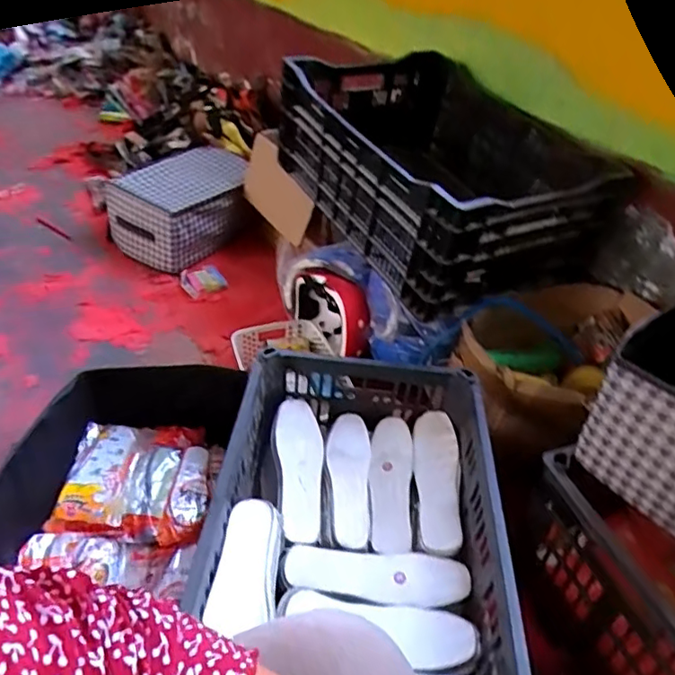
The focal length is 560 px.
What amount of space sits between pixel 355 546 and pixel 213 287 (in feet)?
3.04

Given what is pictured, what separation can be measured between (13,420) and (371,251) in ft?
2.62

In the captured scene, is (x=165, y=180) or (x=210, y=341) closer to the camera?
(x=210, y=341)

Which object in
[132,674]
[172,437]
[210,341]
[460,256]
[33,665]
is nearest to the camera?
[33,665]

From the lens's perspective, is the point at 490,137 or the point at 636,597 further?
the point at 490,137

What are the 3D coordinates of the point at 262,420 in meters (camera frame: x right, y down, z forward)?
(-0.119, 0.132, 0.884)

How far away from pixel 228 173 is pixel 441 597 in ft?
4.52

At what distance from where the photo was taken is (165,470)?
0.97 metres

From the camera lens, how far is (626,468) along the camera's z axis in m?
0.68

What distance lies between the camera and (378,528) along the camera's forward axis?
2.538 ft

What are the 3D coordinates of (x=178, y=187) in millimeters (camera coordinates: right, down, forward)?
(-458, -432, 1598)

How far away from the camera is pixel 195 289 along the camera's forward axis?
150.1 cm

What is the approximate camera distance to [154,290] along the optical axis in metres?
1.53

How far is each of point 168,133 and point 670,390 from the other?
156.9 cm

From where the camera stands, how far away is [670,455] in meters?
0.62

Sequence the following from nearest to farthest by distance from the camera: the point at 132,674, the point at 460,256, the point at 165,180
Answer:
the point at 132,674, the point at 460,256, the point at 165,180

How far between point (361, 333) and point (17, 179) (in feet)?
5.56

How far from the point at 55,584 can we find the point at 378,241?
83.2cm

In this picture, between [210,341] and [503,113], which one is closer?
[503,113]

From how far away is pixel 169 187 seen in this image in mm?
1585

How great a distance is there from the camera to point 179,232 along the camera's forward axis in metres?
1.44

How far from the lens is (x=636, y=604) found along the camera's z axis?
0.66 meters

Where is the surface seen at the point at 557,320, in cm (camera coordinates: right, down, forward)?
(44.5, -3.4, 112.3)
